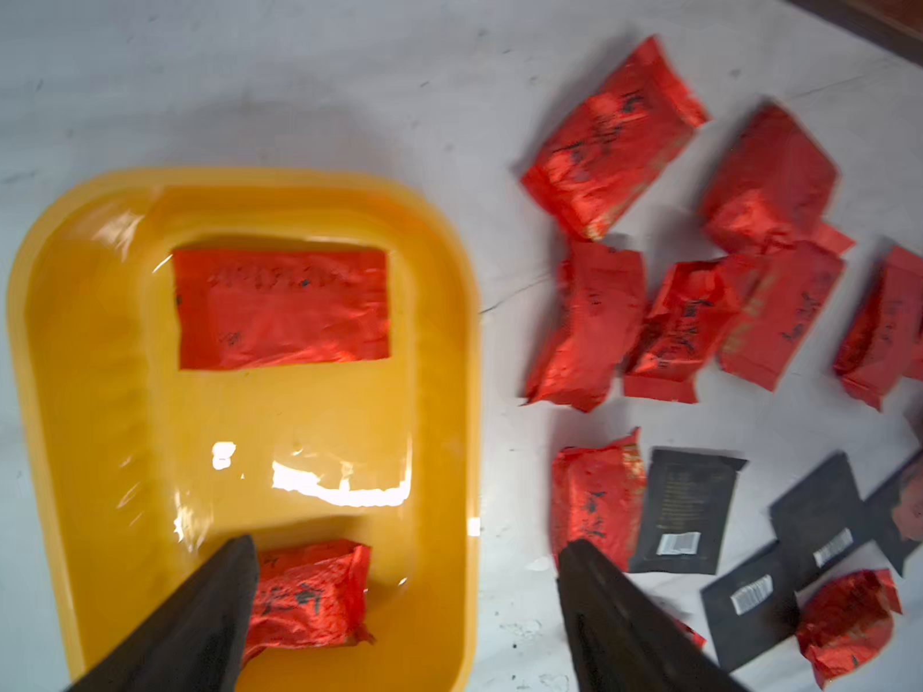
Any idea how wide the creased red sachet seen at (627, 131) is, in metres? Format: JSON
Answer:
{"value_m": 0.055}
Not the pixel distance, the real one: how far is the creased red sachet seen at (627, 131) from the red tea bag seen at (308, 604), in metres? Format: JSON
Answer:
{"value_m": 0.282}
